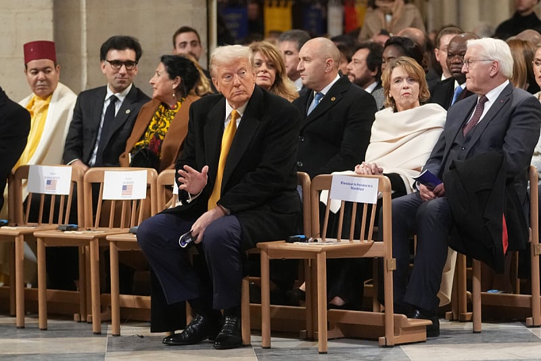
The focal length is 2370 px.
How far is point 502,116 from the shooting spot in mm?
12906

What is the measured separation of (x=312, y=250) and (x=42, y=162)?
16.4 feet

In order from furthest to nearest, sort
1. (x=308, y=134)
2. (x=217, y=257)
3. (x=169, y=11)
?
(x=169, y=11) > (x=308, y=134) > (x=217, y=257)

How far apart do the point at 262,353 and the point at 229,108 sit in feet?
5.36

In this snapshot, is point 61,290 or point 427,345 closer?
point 427,345

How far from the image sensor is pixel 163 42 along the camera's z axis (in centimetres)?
1909

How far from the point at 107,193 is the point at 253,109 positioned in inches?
55.6

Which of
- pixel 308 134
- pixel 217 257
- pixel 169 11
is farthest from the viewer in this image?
pixel 169 11

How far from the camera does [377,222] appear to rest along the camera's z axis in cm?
1356

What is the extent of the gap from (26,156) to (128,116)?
0.82 meters

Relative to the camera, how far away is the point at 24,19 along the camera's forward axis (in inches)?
722

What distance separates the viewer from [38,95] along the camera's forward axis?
54.6ft

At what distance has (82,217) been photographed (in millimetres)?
14000

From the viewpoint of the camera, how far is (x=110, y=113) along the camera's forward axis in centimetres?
1620

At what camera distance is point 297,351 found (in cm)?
1188

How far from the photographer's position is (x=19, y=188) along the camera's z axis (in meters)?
14.6

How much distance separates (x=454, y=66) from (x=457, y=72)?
0.24 feet

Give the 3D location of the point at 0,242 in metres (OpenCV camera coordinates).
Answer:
(-1.75, 0.40, 15.40)

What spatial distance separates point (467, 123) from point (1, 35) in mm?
6125

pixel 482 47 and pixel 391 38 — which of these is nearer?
pixel 482 47

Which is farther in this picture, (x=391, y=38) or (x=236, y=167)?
(x=391, y=38)

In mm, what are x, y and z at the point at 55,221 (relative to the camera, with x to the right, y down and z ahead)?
(-1403, 264, 15437)

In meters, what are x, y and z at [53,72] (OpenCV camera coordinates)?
(-1.53, -0.76, 16.70)
